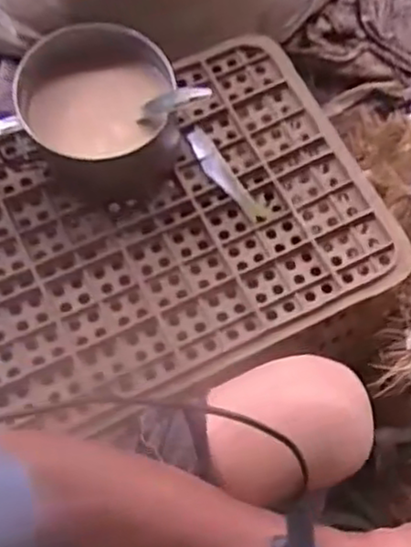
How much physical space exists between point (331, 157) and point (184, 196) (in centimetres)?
16.2

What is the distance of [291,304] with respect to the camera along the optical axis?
26.53 inches

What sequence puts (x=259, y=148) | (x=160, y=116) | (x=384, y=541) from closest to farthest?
(x=384, y=541)
(x=160, y=116)
(x=259, y=148)

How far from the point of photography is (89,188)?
75.5cm

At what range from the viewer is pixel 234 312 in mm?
677

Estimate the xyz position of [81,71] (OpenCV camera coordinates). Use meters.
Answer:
(-0.115, -0.193, 0.725)

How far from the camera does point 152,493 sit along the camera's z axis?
43.7cm

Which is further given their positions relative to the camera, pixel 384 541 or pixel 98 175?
pixel 98 175

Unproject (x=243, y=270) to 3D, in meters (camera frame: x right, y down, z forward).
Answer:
(0.040, -0.002, 0.701)

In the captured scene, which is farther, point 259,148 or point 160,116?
point 259,148

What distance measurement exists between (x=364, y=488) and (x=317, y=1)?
2.407 feet

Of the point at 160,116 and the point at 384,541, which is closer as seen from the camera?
the point at 384,541

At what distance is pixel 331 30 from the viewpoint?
109.4 cm

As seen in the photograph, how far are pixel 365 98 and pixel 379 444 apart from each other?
0.546 meters

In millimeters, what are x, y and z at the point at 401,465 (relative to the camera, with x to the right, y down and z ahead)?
(241, 238, 805)

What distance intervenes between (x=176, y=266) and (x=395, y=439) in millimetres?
350

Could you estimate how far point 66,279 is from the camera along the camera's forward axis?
70.7cm

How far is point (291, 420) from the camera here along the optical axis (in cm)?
46.8

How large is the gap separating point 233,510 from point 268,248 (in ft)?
1.039

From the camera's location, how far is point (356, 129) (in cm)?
104.7

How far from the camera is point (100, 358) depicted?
670 millimetres

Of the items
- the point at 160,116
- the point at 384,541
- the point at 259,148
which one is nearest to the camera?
the point at 384,541

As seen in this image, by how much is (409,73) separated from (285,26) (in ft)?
0.675
